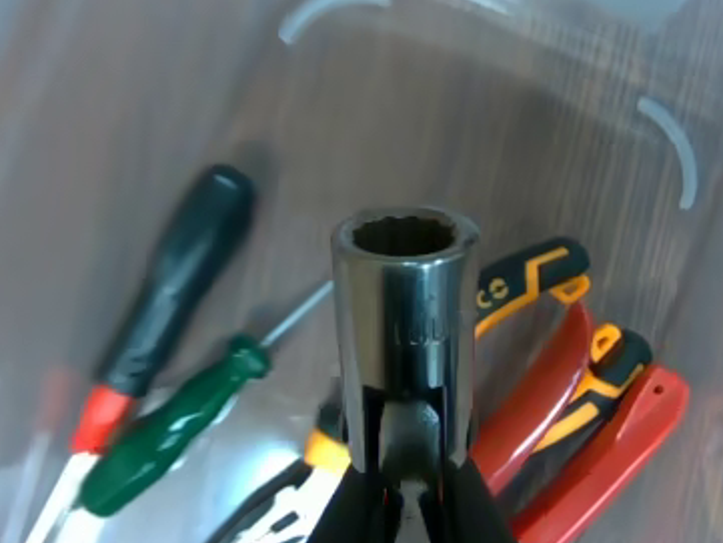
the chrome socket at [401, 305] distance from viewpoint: 2.9 in.
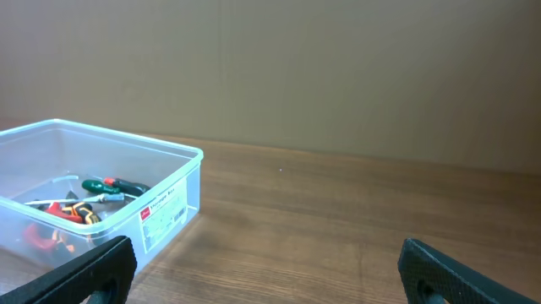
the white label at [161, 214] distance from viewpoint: 12.1 in.
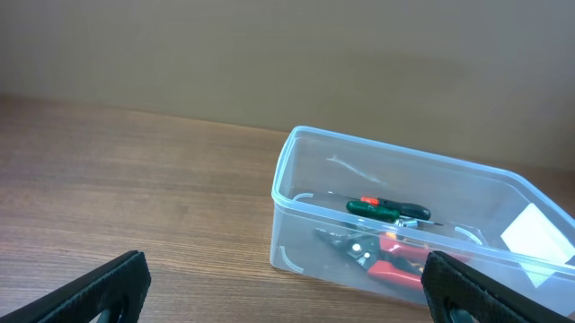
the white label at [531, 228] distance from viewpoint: 13.8 in.
